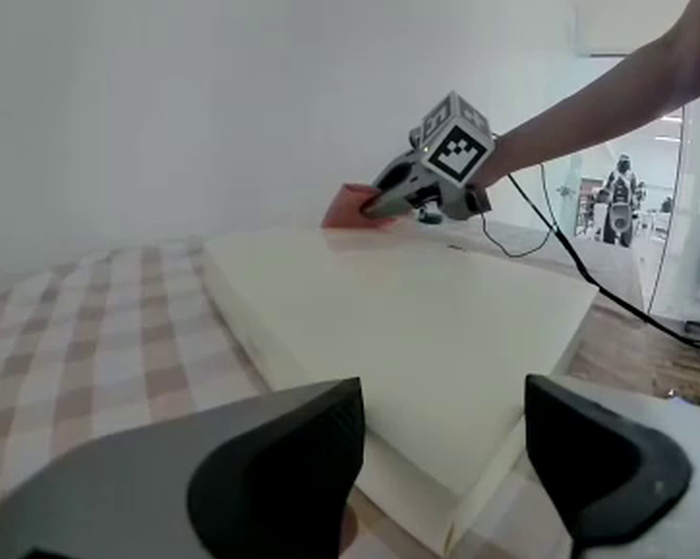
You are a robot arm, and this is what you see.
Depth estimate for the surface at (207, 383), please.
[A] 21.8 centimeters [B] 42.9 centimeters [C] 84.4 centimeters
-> A
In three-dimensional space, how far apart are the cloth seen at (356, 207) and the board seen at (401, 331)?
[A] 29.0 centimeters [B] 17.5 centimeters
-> A
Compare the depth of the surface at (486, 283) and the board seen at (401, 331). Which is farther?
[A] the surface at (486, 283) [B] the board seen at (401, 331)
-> A
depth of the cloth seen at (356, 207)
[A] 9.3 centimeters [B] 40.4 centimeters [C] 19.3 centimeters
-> B
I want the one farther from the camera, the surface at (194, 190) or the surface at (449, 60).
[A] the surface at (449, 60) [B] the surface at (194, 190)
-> A
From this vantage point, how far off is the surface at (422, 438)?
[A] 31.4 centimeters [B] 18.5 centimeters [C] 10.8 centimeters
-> C
